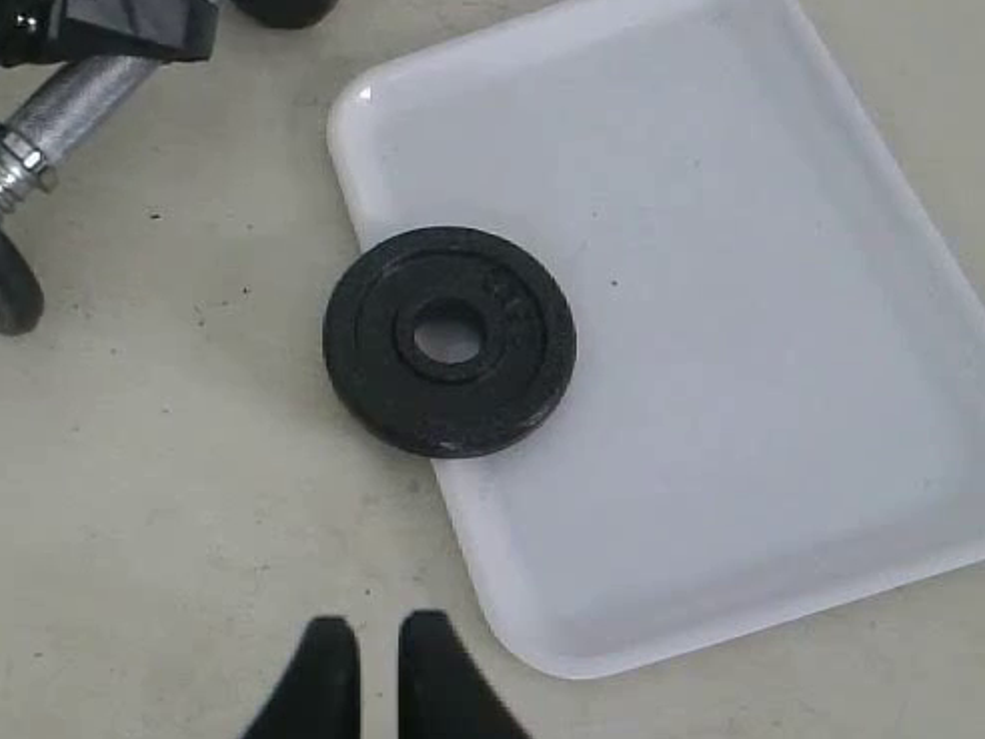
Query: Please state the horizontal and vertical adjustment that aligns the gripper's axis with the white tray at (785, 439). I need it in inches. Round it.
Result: Move 6 inches right and 2 inches down.
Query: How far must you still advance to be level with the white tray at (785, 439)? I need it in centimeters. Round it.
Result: That'd be 22 centimeters.
